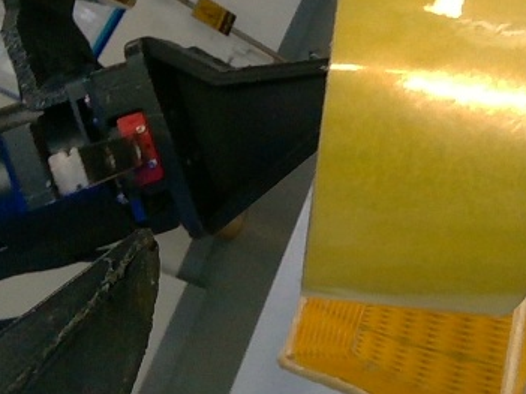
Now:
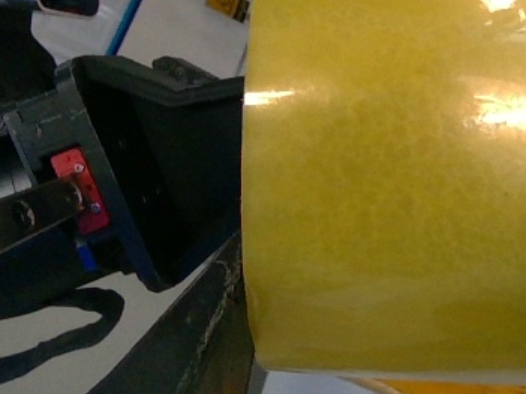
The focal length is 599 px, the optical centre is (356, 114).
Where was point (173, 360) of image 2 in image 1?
on the gripper
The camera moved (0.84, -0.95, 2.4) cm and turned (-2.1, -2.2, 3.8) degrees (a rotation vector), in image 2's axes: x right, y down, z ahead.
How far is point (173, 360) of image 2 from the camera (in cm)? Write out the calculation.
Match in image 1: it moves with the camera, so can't triangulate
Depth by eye ≈ 6.8 cm
